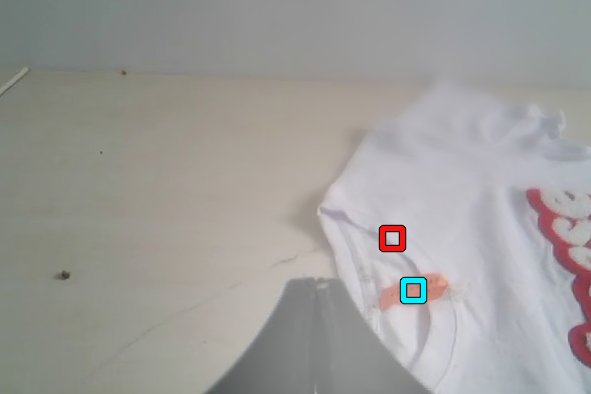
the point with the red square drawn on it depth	40.6 cm
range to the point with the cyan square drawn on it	34.0 cm
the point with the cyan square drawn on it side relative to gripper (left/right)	right
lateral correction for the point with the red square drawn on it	right: 6.5 cm
